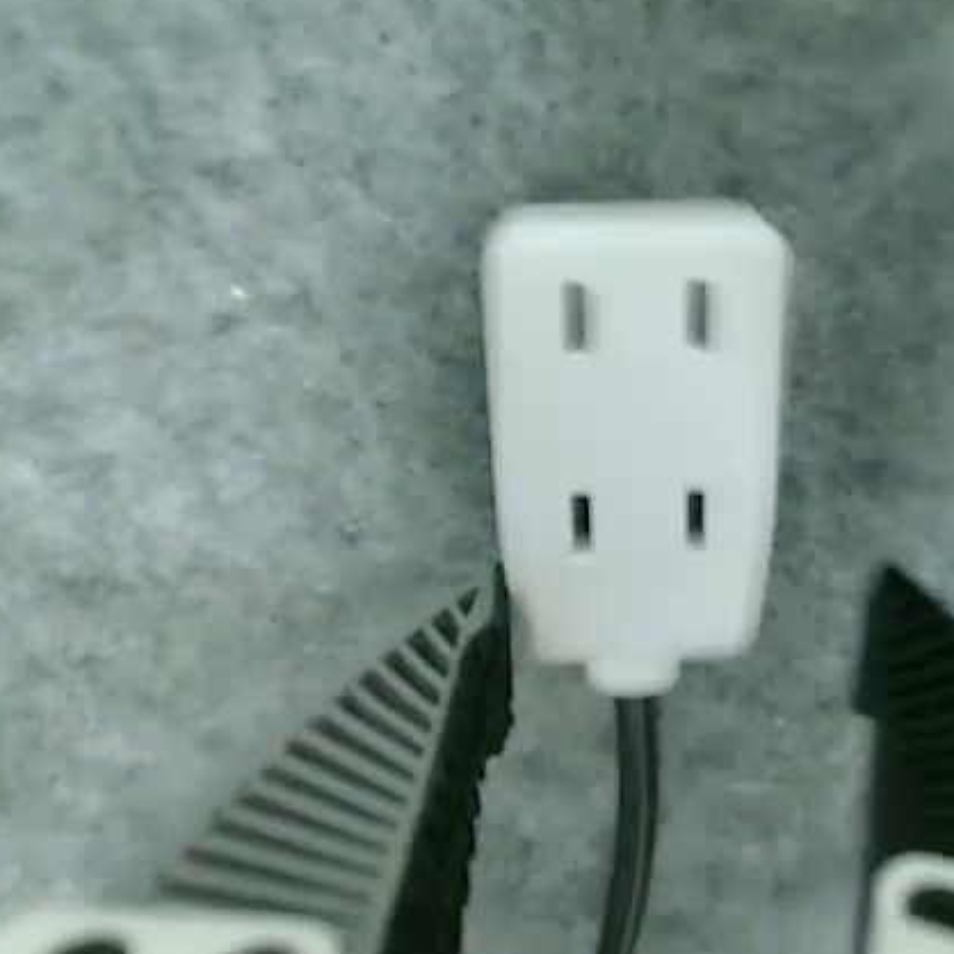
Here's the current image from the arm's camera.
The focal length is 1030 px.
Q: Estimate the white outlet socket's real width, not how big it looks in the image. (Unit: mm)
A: 31 millimeters
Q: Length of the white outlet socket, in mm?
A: About 57 millimeters, I think.
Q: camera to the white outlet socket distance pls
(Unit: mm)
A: Estimated at 108 millimeters.
